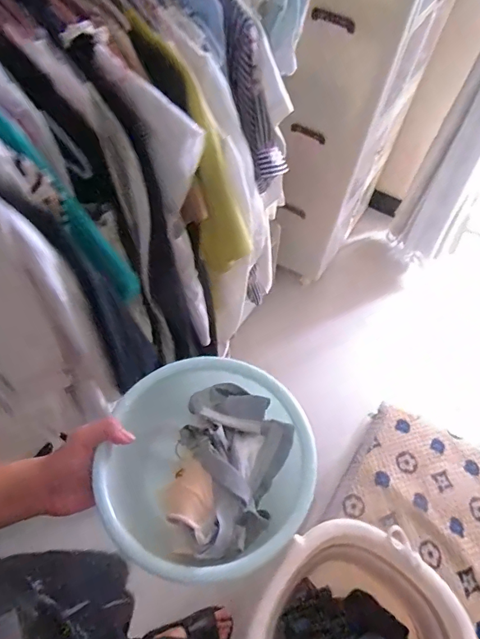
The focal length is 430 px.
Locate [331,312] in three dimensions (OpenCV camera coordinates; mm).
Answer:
(435, -33, 2037)

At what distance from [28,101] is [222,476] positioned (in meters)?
0.45

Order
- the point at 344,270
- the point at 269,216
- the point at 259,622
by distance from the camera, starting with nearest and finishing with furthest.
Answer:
1. the point at 259,622
2. the point at 269,216
3. the point at 344,270

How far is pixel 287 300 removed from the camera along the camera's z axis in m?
2.09

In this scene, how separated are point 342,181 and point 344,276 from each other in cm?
61.6

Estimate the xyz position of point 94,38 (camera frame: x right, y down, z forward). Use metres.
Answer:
(-0.166, -0.320, 0.500)

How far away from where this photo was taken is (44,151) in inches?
20.58

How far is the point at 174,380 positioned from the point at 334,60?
43.92 inches

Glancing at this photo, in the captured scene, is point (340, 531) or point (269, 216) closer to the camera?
point (340, 531)

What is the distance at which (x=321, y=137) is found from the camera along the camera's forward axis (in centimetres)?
142.2

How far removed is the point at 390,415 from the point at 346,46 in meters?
1.02

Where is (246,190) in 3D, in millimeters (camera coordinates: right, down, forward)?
(10, -208, 700)

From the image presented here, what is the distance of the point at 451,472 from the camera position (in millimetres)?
1093

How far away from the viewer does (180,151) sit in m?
0.56

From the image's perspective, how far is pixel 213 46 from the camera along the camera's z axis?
0.59 meters

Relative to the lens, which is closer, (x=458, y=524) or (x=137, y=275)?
(x=137, y=275)

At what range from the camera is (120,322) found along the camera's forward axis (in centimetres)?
67.5

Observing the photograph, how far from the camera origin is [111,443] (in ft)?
1.51

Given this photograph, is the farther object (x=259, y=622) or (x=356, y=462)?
(x=356, y=462)

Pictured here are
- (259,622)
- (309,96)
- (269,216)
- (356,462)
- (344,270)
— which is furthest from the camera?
(344,270)

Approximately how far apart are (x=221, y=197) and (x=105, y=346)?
0.965ft

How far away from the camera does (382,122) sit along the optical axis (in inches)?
56.11

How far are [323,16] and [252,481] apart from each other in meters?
1.18
